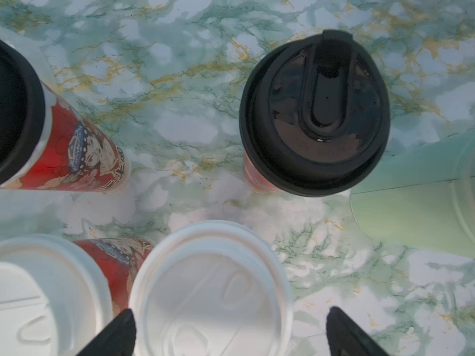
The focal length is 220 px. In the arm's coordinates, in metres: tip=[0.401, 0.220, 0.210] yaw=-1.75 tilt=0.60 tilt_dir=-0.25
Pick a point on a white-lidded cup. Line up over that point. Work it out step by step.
White-lidded cup: pixel (210, 294)
Going straight down, the gripper lands at: (224, 307)
Offset right in the picture ≈ -0.007 m
Offset up in the picture ≈ 0.006 m
Picture right, in the arm's axes = (cos(yaw), sin(yaw)) = (cos(-1.75), sin(-1.75)) = (-0.178, -0.984)
Picture up, in the arm's axes = (-sin(yaw), cos(yaw)) = (0.984, -0.178)
Move = offset right × picture right + offset up × picture up = -0.007 × (-0.178, -0.984) + 0.006 × (0.984, -0.178) = (0.007, 0.006) m
Target = tip + move = (0.401, 0.220) + (0.007, 0.006) = (0.408, 0.226) m
Length of the move = √(0.007² + 0.006²) = 0.009 m
Lined up already (within 0.02 m)? 0.009 < 0.02, so yes
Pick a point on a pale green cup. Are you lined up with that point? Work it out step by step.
Pale green cup: pixel (418, 202)
Going straight down, the gripper lands at: (224, 307)
Offset right in the picture ≈ 0.178 m
Offset up in the picture ≈ 0.060 m
Picture right, in the arm's axes = (cos(yaw), sin(yaw)) = (cos(-1.75), sin(-1.75)) = (-0.178, -0.984)
Picture up, in the arm's axes = (-sin(yaw), cos(yaw)) = (0.984, -0.178)
Move = offset right × picture right + offset up × picture up = 0.178 × (-0.178, -0.984) + 0.060 × (0.984, -0.178) = (0.027, -0.186) m
Target = tip + move = (0.401, 0.220) + (0.027, -0.186) = (0.428, 0.034) m
Length of the move = √(0.027² + (-0.186)²) = 0.188 m
Lined up (within 0.02 m)? 0.188 ≥ 0.02, so no
